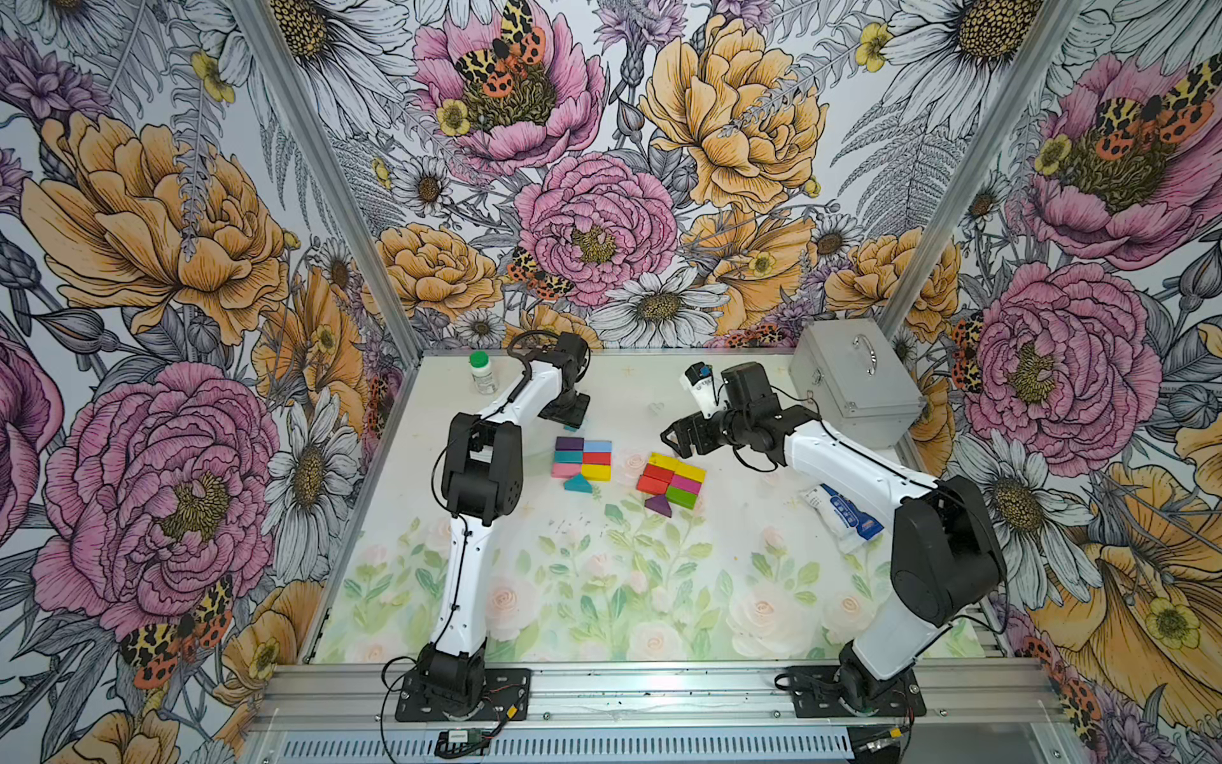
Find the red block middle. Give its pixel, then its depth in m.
(645, 483), 0.985 m
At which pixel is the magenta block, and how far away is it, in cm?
(681, 482), 98.9 cm
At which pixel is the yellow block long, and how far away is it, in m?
(681, 469), 1.019 m
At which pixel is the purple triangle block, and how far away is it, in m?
(658, 503), 0.950 m
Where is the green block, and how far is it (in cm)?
(674, 495), 97.8 cm
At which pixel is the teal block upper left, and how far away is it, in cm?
(579, 483), 98.0 cm
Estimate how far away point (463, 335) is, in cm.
124.4
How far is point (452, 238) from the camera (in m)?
1.029
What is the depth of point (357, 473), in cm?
102.9
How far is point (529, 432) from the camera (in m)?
1.081
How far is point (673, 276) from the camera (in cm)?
110.3
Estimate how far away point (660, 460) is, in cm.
102.6
